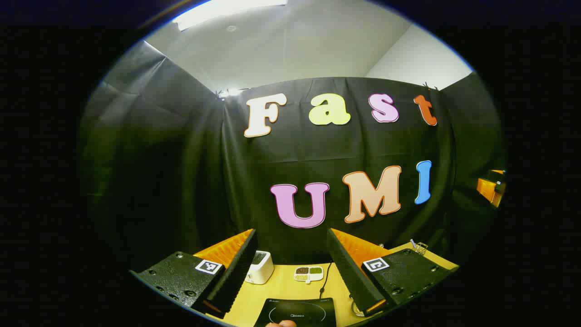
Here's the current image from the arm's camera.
<question>Range to the spot at pixel (348, 134) in centimeters?</question>
<answer>About 70.1 centimeters.</answer>
<question>The spot at pixel (194, 80) — depth in centimeters?</question>
<answer>About 52.9 centimeters.</answer>
<question>Depth to the spot at pixel (268, 229), please. Report lengths in centimeters.</question>
<answer>About 75.5 centimeters.</answer>
<question>ok so the spot at pixel (187, 103) and the spot at pixel (375, 209), which one is further away from the camera in this shot</question>
<answer>The spot at pixel (375, 209).</answer>
<question>What is the distance between the camera and the spot at pixel (411, 170) in centimeters?</question>
<answer>About 62.8 centimeters.</answer>
<question>Checking: how far is the spot at pixel (381, 239) from my camera right now in centimeters?</question>
<answer>About 64.1 centimeters.</answer>
